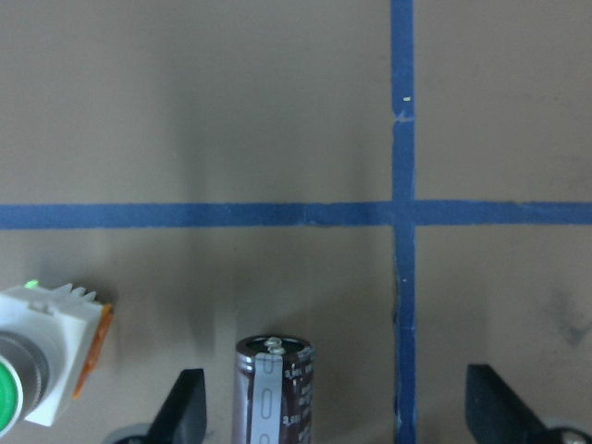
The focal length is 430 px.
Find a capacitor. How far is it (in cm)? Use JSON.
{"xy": [274, 388], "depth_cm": 14.9}
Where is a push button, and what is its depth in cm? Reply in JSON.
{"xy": [45, 361], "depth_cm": 12.6}
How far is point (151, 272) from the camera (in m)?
0.17
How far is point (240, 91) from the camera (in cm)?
17.5
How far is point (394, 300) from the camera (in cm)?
18.3
